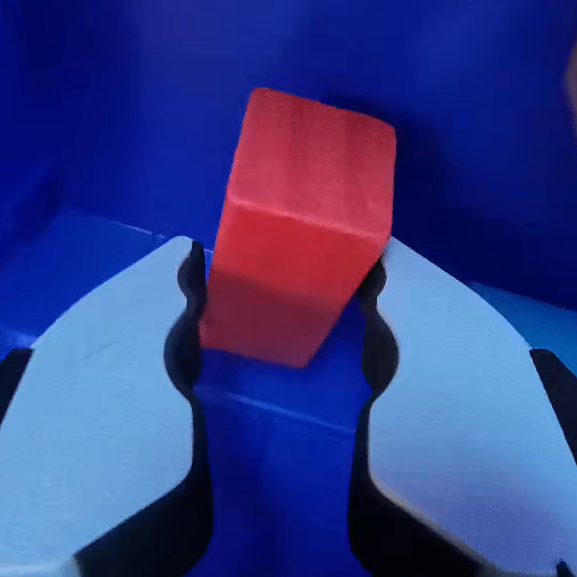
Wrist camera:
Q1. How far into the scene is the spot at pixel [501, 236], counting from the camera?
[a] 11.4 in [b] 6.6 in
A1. b

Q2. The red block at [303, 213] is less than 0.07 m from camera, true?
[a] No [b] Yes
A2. a

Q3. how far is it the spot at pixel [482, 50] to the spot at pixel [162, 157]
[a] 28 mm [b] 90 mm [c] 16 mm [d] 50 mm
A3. b

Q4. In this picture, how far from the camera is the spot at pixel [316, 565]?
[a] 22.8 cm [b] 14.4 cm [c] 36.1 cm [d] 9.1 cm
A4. b

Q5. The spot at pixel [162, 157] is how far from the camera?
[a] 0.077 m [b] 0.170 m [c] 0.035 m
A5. b

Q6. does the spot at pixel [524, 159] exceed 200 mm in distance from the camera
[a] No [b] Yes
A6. a

